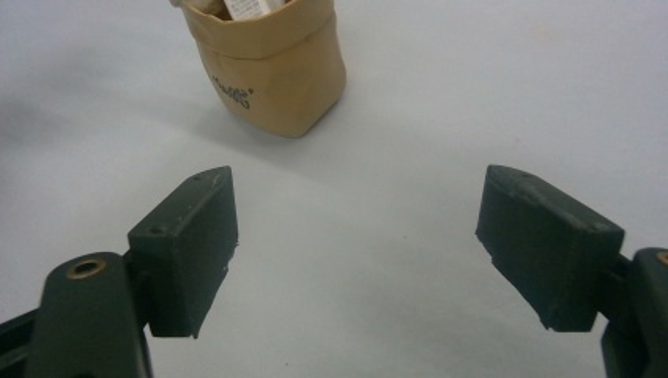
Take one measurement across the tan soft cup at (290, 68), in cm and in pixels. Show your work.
True size ~ 7.7 cm
Opposite edges: (205, 68), (344, 68)
Apparent size = 344 - 205 = 139 px
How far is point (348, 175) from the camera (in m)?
0.186
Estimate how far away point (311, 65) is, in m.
0.173
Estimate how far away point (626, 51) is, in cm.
20.4
